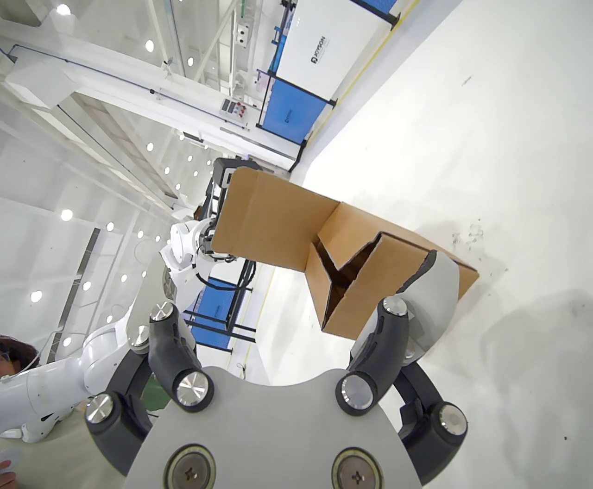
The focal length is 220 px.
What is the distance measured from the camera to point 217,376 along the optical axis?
62 mm

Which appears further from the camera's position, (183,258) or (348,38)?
(348,38)

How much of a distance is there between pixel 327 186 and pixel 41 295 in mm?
5213

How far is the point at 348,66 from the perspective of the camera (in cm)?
269.4

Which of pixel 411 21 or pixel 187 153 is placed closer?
pixel 411 21

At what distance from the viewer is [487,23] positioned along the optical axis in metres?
0.184

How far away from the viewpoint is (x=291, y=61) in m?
2.773

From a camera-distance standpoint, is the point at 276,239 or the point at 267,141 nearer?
the point at 276,239

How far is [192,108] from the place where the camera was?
124.68 inches

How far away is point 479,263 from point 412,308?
105 mm

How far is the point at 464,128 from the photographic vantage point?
0.613 ft

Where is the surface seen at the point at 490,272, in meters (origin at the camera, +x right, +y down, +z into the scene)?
(0.132, 0.021, 0.133)

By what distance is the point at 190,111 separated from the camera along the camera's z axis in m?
3.164

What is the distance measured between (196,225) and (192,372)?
1.124 feet

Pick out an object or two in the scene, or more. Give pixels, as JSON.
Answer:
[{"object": "carton", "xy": [394, 260]}]

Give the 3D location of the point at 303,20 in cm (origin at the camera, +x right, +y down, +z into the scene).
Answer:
(20.9, -247.5, 232.8)

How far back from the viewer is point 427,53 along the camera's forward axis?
0.907 feet

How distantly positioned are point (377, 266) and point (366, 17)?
326.2 centimetres
